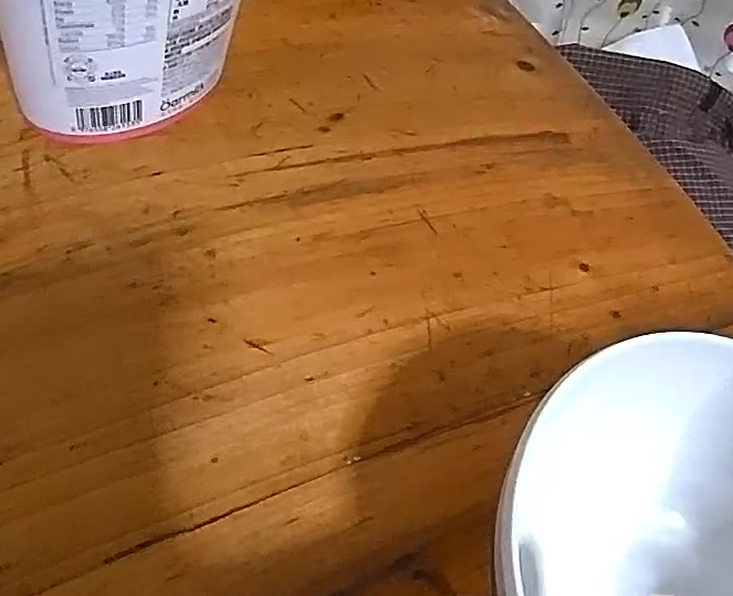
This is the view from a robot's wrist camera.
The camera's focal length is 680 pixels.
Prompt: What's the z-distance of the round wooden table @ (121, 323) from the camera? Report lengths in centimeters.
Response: ~19.3 cm.

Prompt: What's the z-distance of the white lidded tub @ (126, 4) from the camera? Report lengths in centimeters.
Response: ~19.3 cm.

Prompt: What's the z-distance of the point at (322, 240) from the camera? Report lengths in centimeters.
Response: ~22.4 cm.

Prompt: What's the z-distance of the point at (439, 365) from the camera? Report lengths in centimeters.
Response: ~20.0 cm.

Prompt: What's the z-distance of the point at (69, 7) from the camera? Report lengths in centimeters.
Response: ~18.7 cm.

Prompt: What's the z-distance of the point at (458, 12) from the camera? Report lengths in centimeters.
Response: ~34.6 cm.

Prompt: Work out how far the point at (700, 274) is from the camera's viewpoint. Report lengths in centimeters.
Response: ~24.9 cm.

